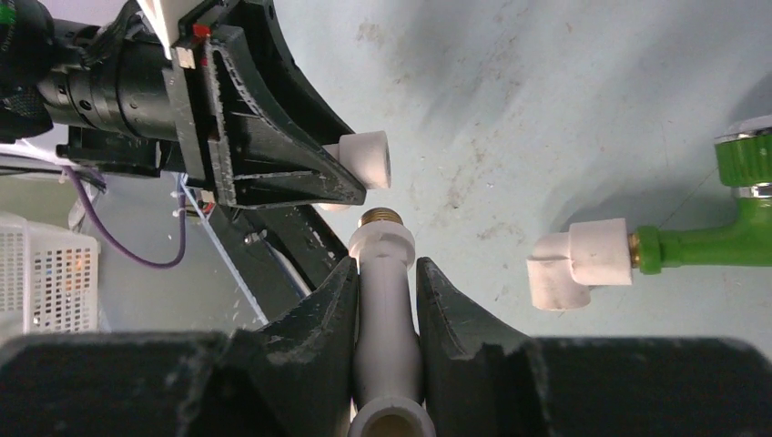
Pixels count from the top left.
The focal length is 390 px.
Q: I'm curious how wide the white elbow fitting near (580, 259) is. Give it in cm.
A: It measures about 5.5 centimetres.
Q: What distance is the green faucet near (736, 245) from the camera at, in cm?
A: It's about 19.0 centimetres away.
